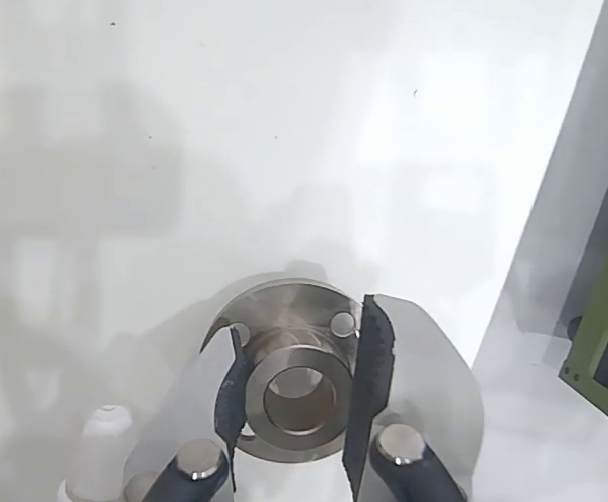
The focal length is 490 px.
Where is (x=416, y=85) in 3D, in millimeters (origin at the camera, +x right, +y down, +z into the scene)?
(30, -45, 141)

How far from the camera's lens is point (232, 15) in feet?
0.454

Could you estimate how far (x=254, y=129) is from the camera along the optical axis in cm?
14.3

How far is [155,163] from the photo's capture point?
14.5cm

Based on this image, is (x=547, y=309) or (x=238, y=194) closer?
(x=238, y=194)

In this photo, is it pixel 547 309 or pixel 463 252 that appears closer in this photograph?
pixel 463 252

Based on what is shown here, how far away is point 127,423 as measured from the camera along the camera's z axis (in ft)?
0.514

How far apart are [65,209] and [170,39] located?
5.7 centimetres

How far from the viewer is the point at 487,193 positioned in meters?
0.145

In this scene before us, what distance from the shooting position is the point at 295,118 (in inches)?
5.61

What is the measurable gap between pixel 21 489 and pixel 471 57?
8.12 inches

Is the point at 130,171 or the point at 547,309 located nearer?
the point at 130,171

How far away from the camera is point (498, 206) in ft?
0.478

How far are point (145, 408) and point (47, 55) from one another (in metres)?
0.109

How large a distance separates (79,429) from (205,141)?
0.106 metres

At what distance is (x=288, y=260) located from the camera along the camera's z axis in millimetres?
149

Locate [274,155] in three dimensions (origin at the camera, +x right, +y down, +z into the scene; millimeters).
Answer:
(-9, -26, 144)
